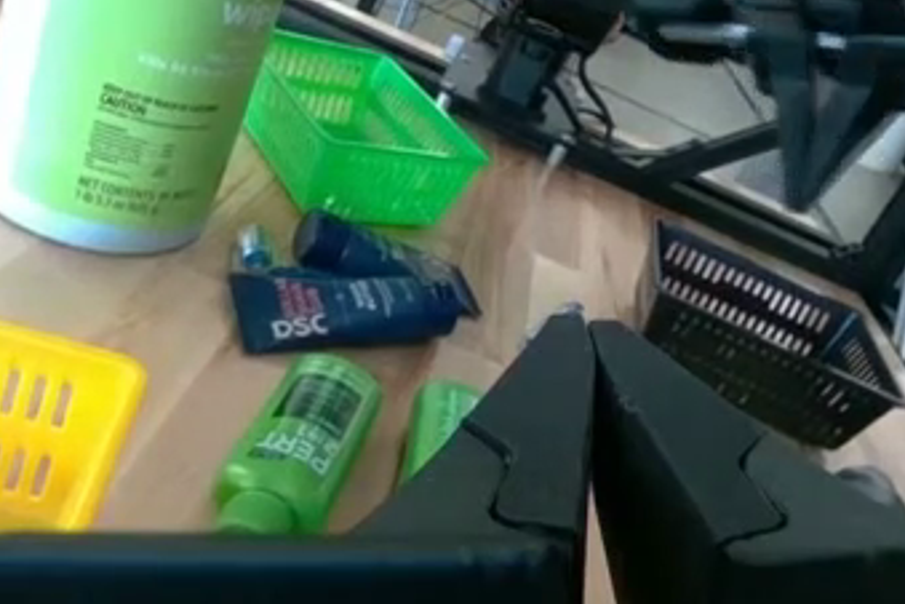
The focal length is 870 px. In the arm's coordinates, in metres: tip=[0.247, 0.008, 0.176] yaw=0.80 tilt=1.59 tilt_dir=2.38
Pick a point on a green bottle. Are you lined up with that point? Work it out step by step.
Green bottle: pixel (300, 442)
Where the gripper would land if lowered vertically: below the image
Gap right in the image ≈ -0.027 m
Gap up in the image ≈ 0.164 m
Image right, in the arm's axes = (cos(yaw), sin(yaw)) = (cos(0.80), sin(0.80)) = (0.697, 0.717)
Image up, in the arm's axes = (-sin(yaw), cos(yaw)) = (-0.717, 0.697)
Move = gap right × image right + gap up × image up = -0.027 × (0.697, 0.717) + 0.164 × (-0.717, 0.697) = (-0.136, 0.095) m
Target = tip + move = (0.247, 0.008) + (-0.136, 0.095) = (0.111, 0.103) m
Length of the move = √((-0.136)² + 0.095²) = 0.166 m
Lined up (within 0.02 m)? 0.166 ≥ 0.02, so no
